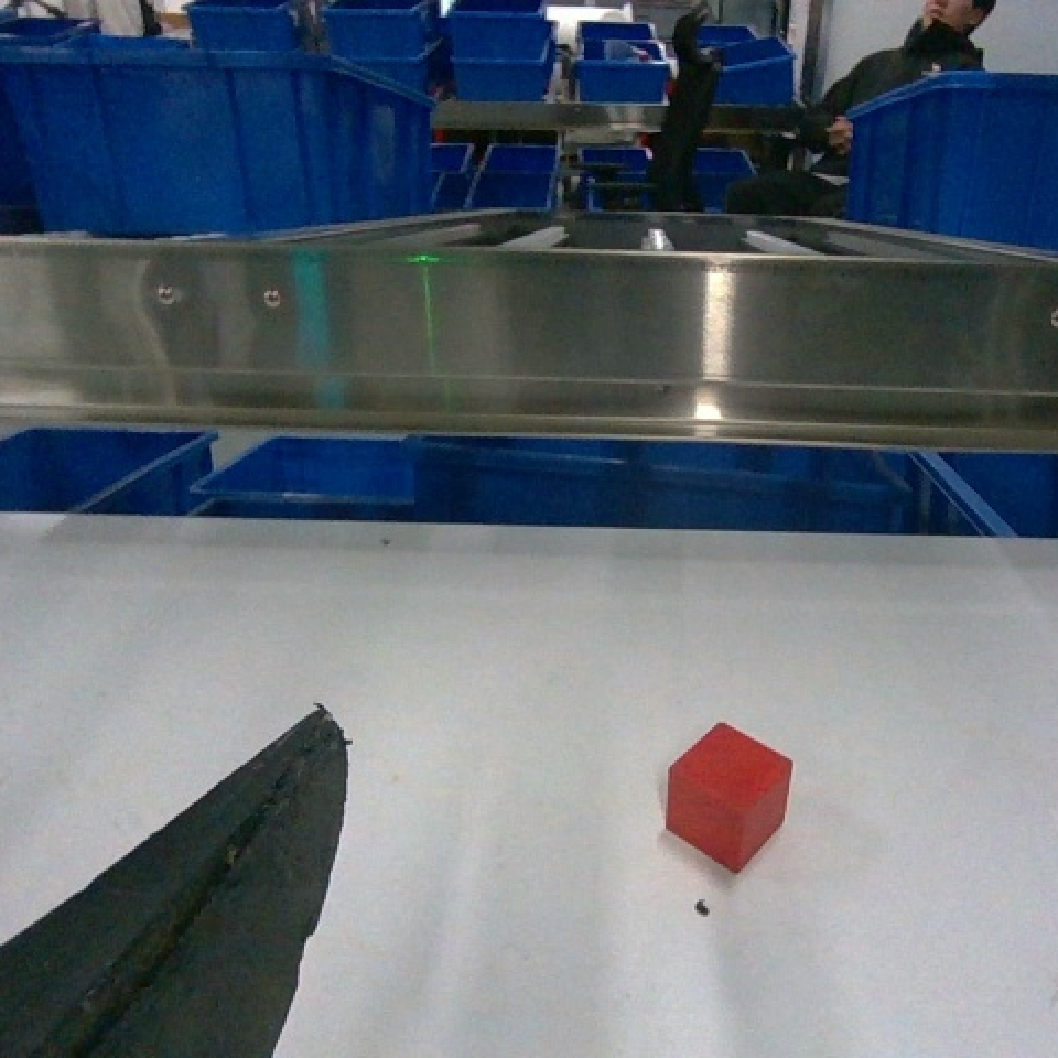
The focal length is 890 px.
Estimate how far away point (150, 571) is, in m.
0.514
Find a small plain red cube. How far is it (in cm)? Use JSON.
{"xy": [728, 787], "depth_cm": 33.4}
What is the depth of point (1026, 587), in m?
0.521
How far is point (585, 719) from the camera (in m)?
0.411
